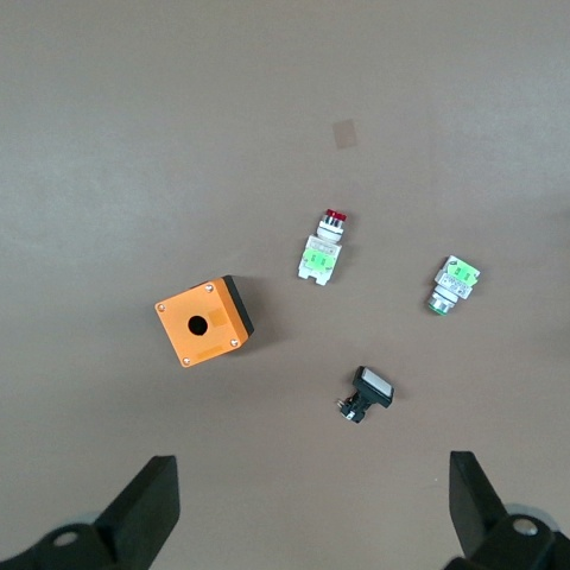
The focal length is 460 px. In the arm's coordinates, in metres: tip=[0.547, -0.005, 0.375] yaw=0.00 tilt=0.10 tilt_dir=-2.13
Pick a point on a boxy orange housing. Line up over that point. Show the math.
Boxy orange housing: at (206, 320)
Spot straight below the gripper: (354, 286)
Error right in the picture ≈ -0.155 m
Error up in the picture ≈ -0.023 m
Picture right, in the arm's axes = (cos(yaw), sin(yaw)) = (cos(0.00), sin(0.00)) = (1.000, 0.000)
Picture up, in the arm's axes = (-sin(yaw), cos(yaw)) = (0.000, 1.000)
Move = error right × picture right + error up × picture up = -0.155 × (1.000, 0.000) + (-0.023) × (0.000, 1.000) = (-0.155, -0.023) m
New position = tip + move = (0.547, -0.005) + (-0.155, -0.023) = (0.392, -0.028) m
Distance to move = √((-0.155)² + (-0.023)²) = 0.157 m
Lined up to begin with (within 0.02 m)? 0.157 ≥ 0.02, so no
